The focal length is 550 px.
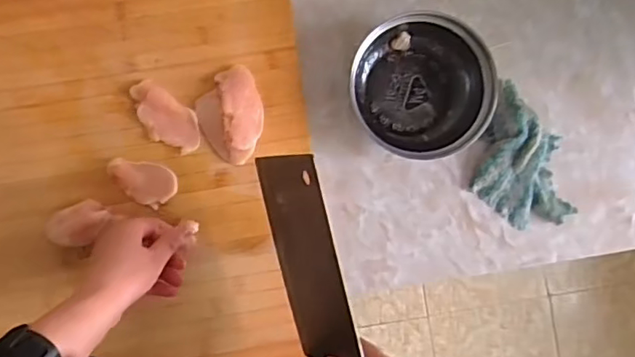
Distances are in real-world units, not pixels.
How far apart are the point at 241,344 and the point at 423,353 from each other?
0.966 m

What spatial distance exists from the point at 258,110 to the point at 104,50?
0.170m

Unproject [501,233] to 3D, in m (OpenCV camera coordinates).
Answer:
(0.192, 0.058, 0.641)

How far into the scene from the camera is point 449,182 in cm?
62.4

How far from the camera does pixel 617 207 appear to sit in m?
0.673

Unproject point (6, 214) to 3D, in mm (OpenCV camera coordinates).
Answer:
(-313, 37, 507)

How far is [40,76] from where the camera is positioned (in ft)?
1.672

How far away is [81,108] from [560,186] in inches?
20.80

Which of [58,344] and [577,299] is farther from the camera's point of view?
[577,299]

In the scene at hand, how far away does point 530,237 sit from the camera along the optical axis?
651 mm

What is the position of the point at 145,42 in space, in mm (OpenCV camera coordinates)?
(-176, -139, 535)

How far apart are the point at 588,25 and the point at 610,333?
1.162 metres

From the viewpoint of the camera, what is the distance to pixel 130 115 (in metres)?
0.531

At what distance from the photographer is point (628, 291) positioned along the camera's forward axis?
1569 millimetres

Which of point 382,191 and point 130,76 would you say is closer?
point 130,76

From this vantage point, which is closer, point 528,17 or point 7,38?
point 7,38

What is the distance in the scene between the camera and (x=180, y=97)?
1.753 ft

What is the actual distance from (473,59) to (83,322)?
44.2cm

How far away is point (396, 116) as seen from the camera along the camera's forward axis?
23.77 inches

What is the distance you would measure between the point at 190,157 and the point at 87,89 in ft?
0.412

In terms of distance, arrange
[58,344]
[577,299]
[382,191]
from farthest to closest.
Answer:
[577,299] > [382,191] > [58,344]

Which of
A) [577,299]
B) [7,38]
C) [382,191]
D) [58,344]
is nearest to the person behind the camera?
[58,344]

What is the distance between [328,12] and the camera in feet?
1.940
